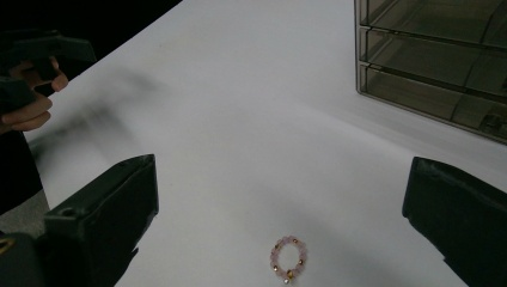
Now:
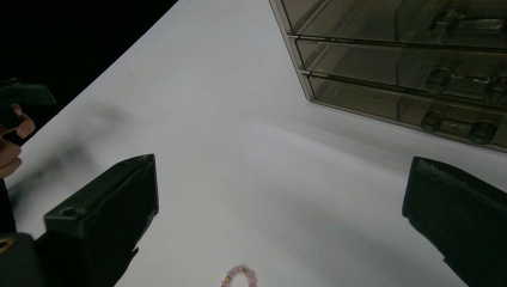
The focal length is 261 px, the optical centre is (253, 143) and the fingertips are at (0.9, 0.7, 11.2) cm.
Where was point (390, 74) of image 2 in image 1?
[457, 74]
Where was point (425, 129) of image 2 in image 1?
[481, 132]
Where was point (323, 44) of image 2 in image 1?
[388, 36]
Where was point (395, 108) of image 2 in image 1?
[451, 108]
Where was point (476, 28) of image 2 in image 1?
out of view
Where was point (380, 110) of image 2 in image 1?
[434, 109]
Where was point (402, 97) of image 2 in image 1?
[462, 98]
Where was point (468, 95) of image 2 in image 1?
out of view
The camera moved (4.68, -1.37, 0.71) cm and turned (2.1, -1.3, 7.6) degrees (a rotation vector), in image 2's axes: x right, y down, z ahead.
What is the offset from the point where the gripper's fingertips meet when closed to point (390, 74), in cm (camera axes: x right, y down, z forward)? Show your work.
Same point in image 1: (457, 74)
Lens distortion: small
Without the rotation = (457, 74) rotated by (-2.1, 1.3, -7.6) degrees = (454, 56)
Disparity in x = 454 - 390 = 64 px
Pixels from centre = 454 - 253 = 201 px
Depth = (focal length * move right - pixels from centre * move ahead) / disparity = (261 * 4.68 - 201 * 0.71) / 64 = (1221.48 - 142.71) / 64 = 1078.77 / 64 = 16.9 cm
Right of the camera = (x - centre x) * depth / focal length = (390 - 253) * 16.9 / 261 = 8.9 cm
Down from the camera = (y - centre y) * depth / focal length = (74 - 143) * 16.9 / 261 = -4.5 cm
Offset = (right, down, depth) - fingertips = (8.9, -4.5, 16.9) - (0.9, 0.7, 11.2) = (8.0, -5.2, 5.7) cm
Would the fingertips close on that exact spot? no
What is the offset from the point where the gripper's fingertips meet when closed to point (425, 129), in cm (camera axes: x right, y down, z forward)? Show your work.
Same point in image 1: (481, 132)
Lens distortion: small
Without the rotation = (481, 132) rotated by (-2.1, 1.3, -7.6) degrees = (488, 110)
Disparity in x = 488 - 425 = 63 px
Pixels from centre = 488 - 253 = 235 px
Depth = (focal length * move right - pixels from centre * move ahead) / disparity = (261 * 4.68 - 235 * 0.71) / 63 = (1221.48 - 166.85) / 63 = 1054.63 / 63 = 16.7 cm
Right of the camera = (x - centre x) * depth / focal length = (425 - 253) * 16.7 / 261 = 11.0 cm
Down from the camera = (y - centre y) * depth / focal length = (129 - 143) * 16.7 / 261 = -0.9 cm
Offset = (right, down, depth) - fingertips = (11.0, -0.9, 16.7) - (0.9, 0.7, 11.2) = (10.1, -1.6, 5.5) cm
Would the fingertips close on that exact spot? no
